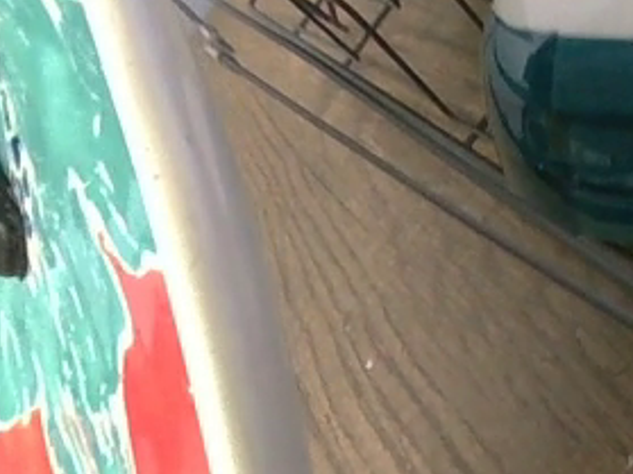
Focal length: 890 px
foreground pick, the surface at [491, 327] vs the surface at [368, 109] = The surface at [491, 327]
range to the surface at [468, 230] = 34.3 cm
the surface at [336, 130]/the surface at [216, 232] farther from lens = The surface at [336, 130]
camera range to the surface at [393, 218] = 37.9 cm
